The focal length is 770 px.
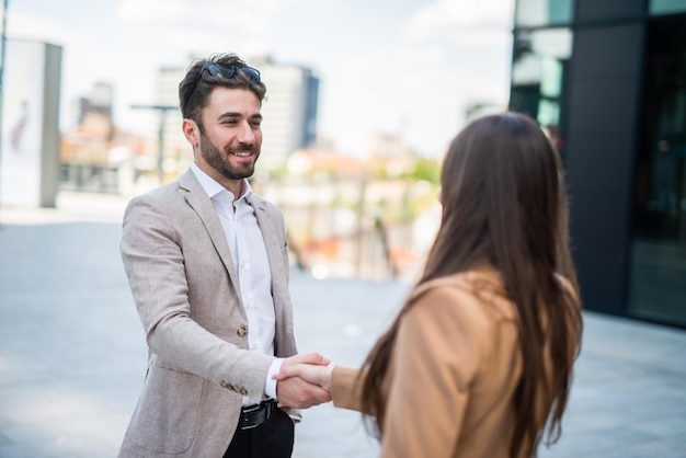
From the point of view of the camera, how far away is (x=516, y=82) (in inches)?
456

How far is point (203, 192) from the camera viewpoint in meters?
2.37

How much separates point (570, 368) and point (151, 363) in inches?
48.6

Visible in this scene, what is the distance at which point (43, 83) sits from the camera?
66.9 feet

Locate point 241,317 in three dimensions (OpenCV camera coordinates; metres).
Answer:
(-0.30, 0.26, 2.26)

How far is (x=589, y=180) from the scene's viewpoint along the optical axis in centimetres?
1077

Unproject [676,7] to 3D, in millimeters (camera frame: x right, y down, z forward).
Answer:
(4210, -2799, 9773)

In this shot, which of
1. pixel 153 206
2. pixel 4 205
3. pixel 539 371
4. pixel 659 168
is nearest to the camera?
pixel 539 371

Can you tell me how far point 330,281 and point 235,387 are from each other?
1092cm

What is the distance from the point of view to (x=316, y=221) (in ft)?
106

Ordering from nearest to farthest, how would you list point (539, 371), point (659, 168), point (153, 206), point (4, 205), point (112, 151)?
point (539, 371), point (153, 206), point (659, 168), point (4, 205), point (112, 151)

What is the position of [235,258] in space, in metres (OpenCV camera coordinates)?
(-0.33, 0.09, 2.38)

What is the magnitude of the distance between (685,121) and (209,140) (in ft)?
29.5

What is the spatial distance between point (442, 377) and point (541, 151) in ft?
1.67

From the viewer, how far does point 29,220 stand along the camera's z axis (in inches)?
704

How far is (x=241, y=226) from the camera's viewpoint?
2.48 metres

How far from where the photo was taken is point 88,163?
32688 mm

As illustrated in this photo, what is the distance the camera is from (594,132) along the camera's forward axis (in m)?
10.7

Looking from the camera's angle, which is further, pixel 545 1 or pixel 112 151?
pixel 112 151

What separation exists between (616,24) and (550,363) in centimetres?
987

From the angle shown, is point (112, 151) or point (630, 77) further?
point (112, 151)

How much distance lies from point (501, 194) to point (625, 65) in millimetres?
9765

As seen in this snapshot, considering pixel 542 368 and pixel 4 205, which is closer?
pixel 542 368
